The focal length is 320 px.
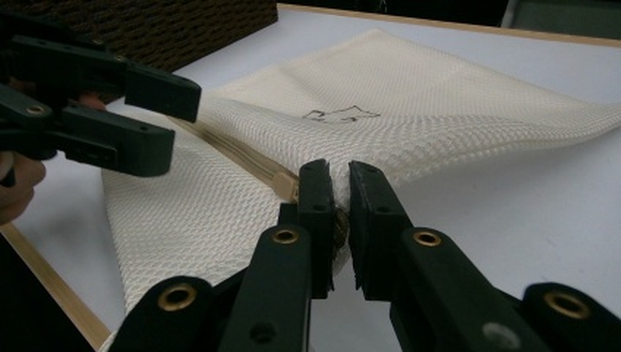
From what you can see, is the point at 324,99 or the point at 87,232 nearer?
the point at 87,232

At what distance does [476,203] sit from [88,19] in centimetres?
39.6

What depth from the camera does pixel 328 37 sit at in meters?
0.458

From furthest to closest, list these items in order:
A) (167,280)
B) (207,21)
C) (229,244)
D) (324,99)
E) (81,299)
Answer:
1. (207,21)
2. (324,99)
3. (81,299)
4. (229,244)
5. (167,280)

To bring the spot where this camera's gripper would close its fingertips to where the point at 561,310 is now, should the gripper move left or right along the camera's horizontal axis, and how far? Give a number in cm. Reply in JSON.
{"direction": "right", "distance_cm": 3.4}

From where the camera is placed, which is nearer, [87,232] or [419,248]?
[419,248]

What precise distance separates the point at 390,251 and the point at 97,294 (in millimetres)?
193

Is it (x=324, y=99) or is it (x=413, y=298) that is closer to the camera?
(x=413, y=298)

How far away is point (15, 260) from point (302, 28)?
44.2 centimetres

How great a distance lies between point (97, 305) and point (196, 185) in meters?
0.091

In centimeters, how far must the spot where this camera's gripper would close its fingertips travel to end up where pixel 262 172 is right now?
7.8

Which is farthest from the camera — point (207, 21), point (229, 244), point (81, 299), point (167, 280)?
point (207, 21)

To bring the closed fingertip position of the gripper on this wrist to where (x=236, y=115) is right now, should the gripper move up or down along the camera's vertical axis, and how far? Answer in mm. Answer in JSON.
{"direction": "up", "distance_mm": 47}

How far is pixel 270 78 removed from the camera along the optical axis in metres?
0.376

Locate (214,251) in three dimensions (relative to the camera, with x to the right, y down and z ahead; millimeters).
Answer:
(-43, 34, 143)

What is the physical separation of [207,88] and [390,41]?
0.237 meters

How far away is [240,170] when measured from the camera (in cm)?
18.9

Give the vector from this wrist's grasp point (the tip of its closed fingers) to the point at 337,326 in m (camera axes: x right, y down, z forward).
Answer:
(0.005, 0.070, 0.050)

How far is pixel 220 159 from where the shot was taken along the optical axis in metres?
0.199

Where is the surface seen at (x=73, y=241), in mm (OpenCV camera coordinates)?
(-165, 46, 221)

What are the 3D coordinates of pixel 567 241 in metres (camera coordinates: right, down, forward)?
(0.149, 0.038, 0.183)

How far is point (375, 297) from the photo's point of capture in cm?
8.1

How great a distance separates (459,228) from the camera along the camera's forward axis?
0.633 ft

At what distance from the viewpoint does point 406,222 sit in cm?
7.7

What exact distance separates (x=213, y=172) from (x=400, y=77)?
239mm

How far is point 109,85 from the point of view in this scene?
16.6 cm

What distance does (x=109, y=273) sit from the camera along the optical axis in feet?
0.655
